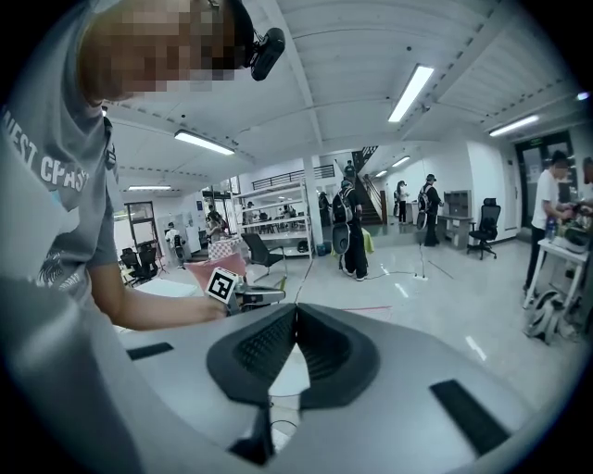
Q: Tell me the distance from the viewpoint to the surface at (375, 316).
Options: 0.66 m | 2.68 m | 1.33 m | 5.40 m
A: 1.33 m
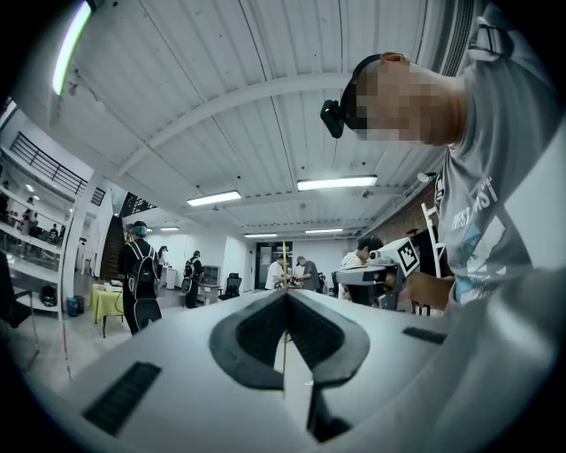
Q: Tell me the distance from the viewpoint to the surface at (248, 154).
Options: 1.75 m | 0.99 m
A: 1.75 m
